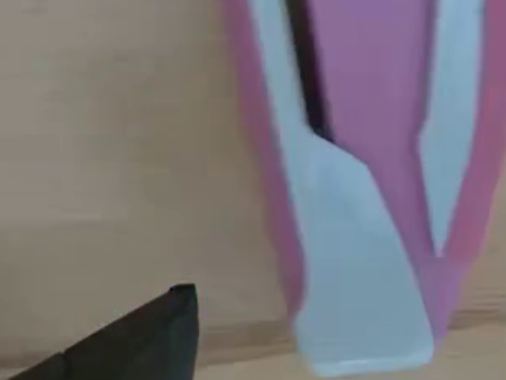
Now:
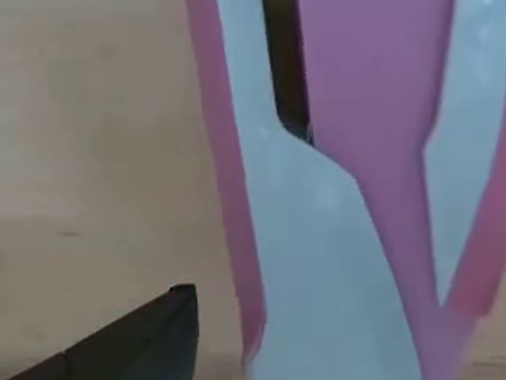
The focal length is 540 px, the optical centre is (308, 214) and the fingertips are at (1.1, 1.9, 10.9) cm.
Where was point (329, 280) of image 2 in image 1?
[353, 247]
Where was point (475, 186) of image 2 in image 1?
[459, 166]
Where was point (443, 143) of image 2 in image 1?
[433, 134]
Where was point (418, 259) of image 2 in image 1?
[419, 225]
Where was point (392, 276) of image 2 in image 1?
[400, 240]
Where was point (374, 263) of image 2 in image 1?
[385, 231]
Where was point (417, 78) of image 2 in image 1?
[409, 86]
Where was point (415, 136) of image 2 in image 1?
[410, 130]
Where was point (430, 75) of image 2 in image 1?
[419, 82]
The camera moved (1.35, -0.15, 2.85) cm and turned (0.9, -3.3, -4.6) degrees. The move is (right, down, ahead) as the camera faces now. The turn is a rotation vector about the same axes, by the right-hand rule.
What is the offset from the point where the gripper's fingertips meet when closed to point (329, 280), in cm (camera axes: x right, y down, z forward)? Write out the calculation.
Match in image 1: (353, 247)
Lens distortion: small
Without the rotation = (353, 247) rotated by (-0.9, 3.3, 4.6) degrees = (381, 261)
Parallax in x = 381 - 329 = 52 px
Pixels from centre = 381 - 308 = 73 px
Depth = (focal length * move right - pixels from centre * move ahead) / parallax = (540 * 1.35 - 73 * 2.85) / 52 = (729 - 208.05) / 52 = 520.95 / 52 = 10.0 cm
Right of the camera = (x - centre x) * depth / focal length = (329 - 308) * 10.0 / 540 = 0.4 cm
Down from the camera = (y - centre y) * depth / focal length = (280 - 214) * 10.0 / 540 = 1.2 cm
Offset = (right, down, depth) - fingertips = (0.4, 1.2, 10.0) - (1.1, 1.9, 10.9) = (-0.7, -0.7, -0.9) cm
Between the fingers? yes
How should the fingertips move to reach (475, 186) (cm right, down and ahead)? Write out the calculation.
Match in image 1: (459, 166)
Lens distortion: small
Without the rotation = (459, 166) rotated by (-0.9, 3.3, 4.6) degrees = (496, 187)
Parallax in x = 496 - 475 = 21 px
Pixels from centre = 496 - 308 = 188 px
Depth = (focal length * move right - pixels from centre * move ahead) / parallax = (540 * 1.35 - 188 * 2.85) / 21 = (729 - 535.8) / 21 = 193.2 / 21 = 9.2 cm
Right of the camera = (x - centre x) * depth / focal length = (475 - 308) * 9.2 / 540 = 2.8 cm
Down from the camera = (y - centre y) * depth / focal length = (186 - 214) * 9.2 / 540 = -0.5 cm
Offset = (right, down, depth) - fingertips = (2.8, -0.5, 9.2) - (1.1, 1.9, 10.9) = (1.7, -2.4, -1.7) cm
Between the fingers? no
